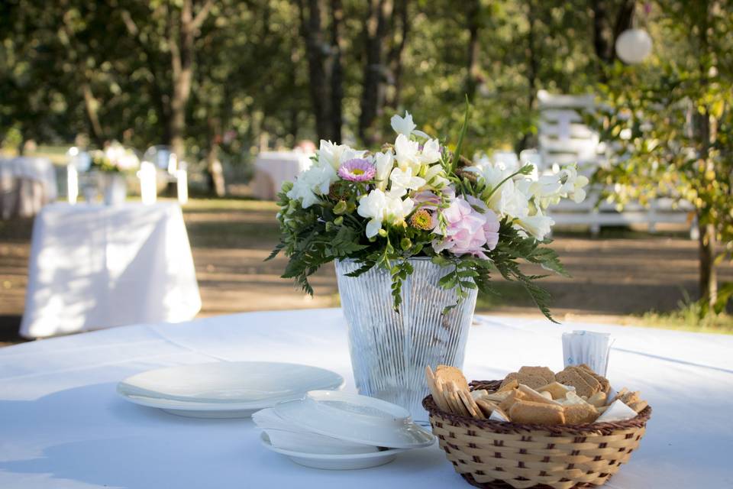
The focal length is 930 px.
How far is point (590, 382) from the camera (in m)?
1.273
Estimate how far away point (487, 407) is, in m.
1.143
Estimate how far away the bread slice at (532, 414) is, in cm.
109.6
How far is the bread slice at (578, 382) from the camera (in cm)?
127.2
